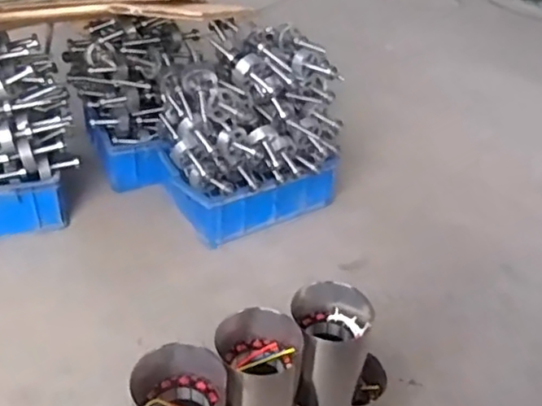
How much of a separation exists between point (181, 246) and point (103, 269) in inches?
7.48

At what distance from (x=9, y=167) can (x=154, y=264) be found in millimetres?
396

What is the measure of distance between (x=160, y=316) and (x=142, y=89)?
61.0 centimetres

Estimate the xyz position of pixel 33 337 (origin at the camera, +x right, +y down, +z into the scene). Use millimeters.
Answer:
(-474, 268, 1219)

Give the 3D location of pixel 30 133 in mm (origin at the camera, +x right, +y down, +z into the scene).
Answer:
(-546, -159, 1369)

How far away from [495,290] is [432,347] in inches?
9.69

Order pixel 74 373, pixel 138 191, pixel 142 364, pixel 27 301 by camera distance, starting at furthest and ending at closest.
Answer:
1. pixel 138 191
2. pixel 27 301
3. pixel 74 373
4. pixel 142 364

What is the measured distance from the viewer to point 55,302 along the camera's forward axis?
1305mm

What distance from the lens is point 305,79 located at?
142.1cm

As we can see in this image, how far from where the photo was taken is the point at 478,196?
1.662 metres

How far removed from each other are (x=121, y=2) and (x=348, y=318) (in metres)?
0.747

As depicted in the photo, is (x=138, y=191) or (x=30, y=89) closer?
(x=30, y=89)

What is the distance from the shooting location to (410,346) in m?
1.234

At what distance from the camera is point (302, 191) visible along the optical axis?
5.109ft

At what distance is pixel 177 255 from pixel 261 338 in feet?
1.896

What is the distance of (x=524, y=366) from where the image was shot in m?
1.243

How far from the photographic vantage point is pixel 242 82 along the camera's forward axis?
131.3cm

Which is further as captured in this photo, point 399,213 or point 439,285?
point 399,213

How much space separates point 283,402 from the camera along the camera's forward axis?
34.18 inches

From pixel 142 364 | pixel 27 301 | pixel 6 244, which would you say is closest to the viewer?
pixel 142 364

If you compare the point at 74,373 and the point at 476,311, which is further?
the point at 476,311

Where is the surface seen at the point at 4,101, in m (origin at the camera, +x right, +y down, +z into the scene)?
(-0.578, -0.221, 1.305)

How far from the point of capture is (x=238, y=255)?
1443 mm
